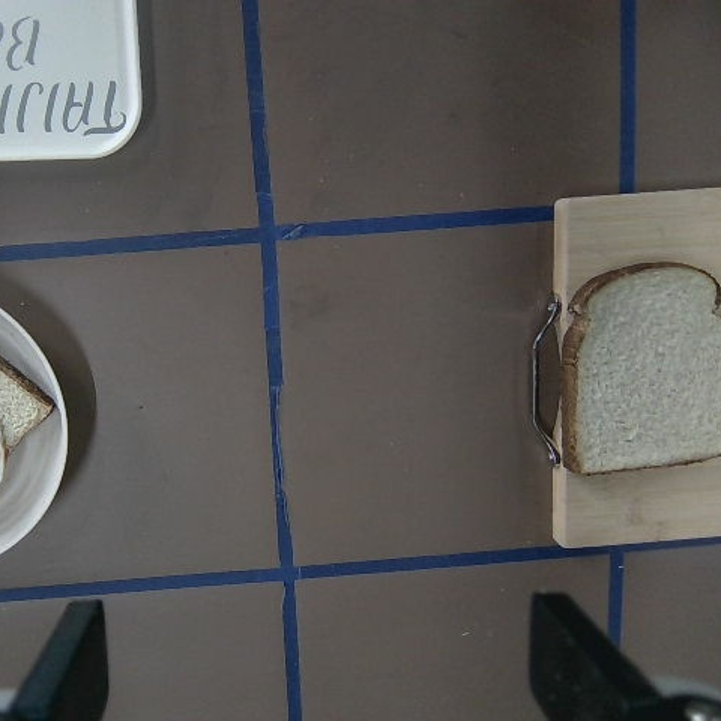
**Question:** Suppose the planner mirrors the frame horizontally. Which side, right or left, holds the bread located at 646,338?
**Answer:** left

**Question:** Poking the bread located at 646,338 so it moves toward the image's vertical centre line: right or left side?
**Answer:** right

